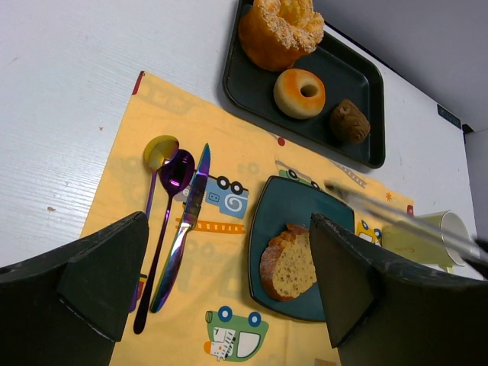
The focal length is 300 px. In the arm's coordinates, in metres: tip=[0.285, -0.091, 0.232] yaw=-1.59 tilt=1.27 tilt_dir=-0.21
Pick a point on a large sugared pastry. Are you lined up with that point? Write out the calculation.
Large sugared pastry: pixel (280, 30)
Where the gripper would land if it went straight down: (132, 256)
Offset right in the picture ≈ 0.147 m
Offset up in the picture ≈ 0.314 m
Picture right, in the arm's axes = (cos(yaw), sin(yaw)) = (cos(-1.59), sin(-1.59)) = (-0.019, -1.000)
Picture up, in the arm's axes = (-sin(yaw), cos(yaw)) = (1.000, -0.019)
Move = offset right · picture right + offset up · picture up = 0.147 · (-0.019, -1.000) + 0.314 · (1.000, -0.019) = (0.311, -0.153) m
Goal = tip + move = (0.285, -0.091) + (0.311, -0.153) = (0.596, -0.244) m
Distance to move = √(0.311² + (-0.153)²) = 0.347 m
Lined up (within 0.02 m)? 0.347 ≥ 0.02, so no
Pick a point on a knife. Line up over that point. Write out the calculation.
Knife: pixel (199, 184)
Where the gripper would land if it went straight down: (132, 256)
Offset right in the picture ≈ 0.071 m
Offset up in the picture ≈ 0.093 m
Picture right, in the arm's axes = (cos(yaw), sin(yaw)) = (cos(-1.59), sin(-1.59)) = (-0.019, -1.000)
Picture up, in the arm's axes = (-sin(yaw), cos(yaw)) = (1.000, -0.019)
Move = offset right · picture right + offset up · picture up = 0.071 · (-0.019, -1.000) + 0.093 · (1.000, -0.019) = (0.092, -0.073) m
Goal = tip + move = (0.285, -0.091) + (0.092, -0.073) = (0.377, -0.164) m
Distance to move = √(0.092² + (-0.073)²) = 0.117 m
Lined up already (within 0.02 m)? 0.117 ≥ 0.02, so no
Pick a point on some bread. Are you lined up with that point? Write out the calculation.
Bread: pixel (287, 270)
Where the gripper would land if it went straight down: (132, 256)
Offset right in the picture ≈ 0.182 m
Offset up in the picture ≈ -0.011 m
Picture right, in the arm's axes = (cos(yaw), sin(yaw)) = (cos(-1.59), sin(-1.59)) = (-0.019, -1.000)
Picture up, in the arm's axes = (-sin(yaw), cos(yaw)) = (1.000, -0.019)
Move = offset right · picture right + offset up · picture up = 0.182 · (-0.019, -1.000) + (-0.011) · (1.000, -0.019) = (-0.014, -0.182) m
Goal = tip + move = (0.285, -0.091) + (-0.014, -0.182) = (0.271, -0.273) m
Distance to move = √((-0.014)² + (-0.182)²) = 0.183 m
Lined up (within 0.02 m)? 0.183 ≥ 0.02, so no
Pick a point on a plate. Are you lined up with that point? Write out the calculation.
Plate: pixel (288, 201)
Where the gripper would land if it went straight down: (132, 256)
Offset right in the picture ≈ 0.200 m
Offset up in the picture ≈ 0.086 m
Picture right, in the arm's axes = (cos(yaw), sin(yaw)) = (cos(-1.59), sin(-1.59)) = (-0.019, -1.000)
Picture up, in the arm's axes = (-sin(yaw), cos(yaw)) = (1.000, -0.019)
Move = offset right · picture right + offset up · picture up = 0.200 · (-0.019, -1.000) + 0.086 · (1.000, -0.019) = (0.082, -0.202) m
Goal = tip + move = (0.285, -0.091) + (0.082, -0.202) = (0.367, -0.293) m
Distance to move = √(0.082² + (-0.202)²) = 0.218 m
Lined up (within 0.02 m)? 0.218 ≥ 0.02, so no
